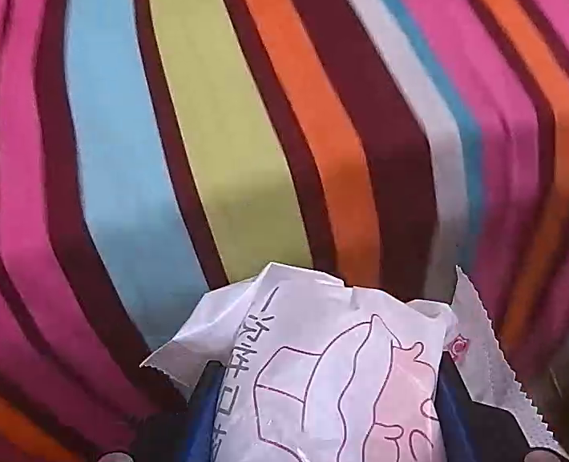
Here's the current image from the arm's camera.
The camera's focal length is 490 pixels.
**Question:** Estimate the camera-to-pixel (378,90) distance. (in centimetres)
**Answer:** 16.9 centimeters

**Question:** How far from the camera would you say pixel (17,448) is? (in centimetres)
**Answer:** 21.4 centimeters

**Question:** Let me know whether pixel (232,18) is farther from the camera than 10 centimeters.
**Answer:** Yes

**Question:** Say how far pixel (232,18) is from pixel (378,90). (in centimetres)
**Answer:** 6.8 centimeters

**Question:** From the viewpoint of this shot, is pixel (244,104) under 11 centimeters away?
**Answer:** No

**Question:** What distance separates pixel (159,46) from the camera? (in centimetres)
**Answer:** 18.1 centimeters

